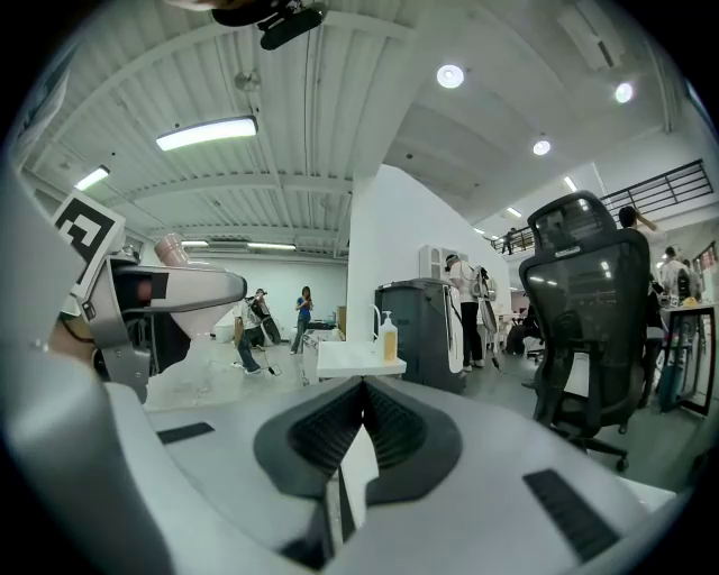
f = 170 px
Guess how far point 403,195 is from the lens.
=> It's roughly 283.0 cm from the lens.
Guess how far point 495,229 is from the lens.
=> It's roughly 549.2 cm from the lens.
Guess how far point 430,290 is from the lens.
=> It's roughly 127.4 cm from the lens.
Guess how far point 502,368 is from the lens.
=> It's roughly 183.0 cm from the lens.
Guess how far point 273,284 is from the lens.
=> It's roughly 404.1 cm from the lens.
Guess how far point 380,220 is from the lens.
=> It's roughly 258.8 cm from the lens.
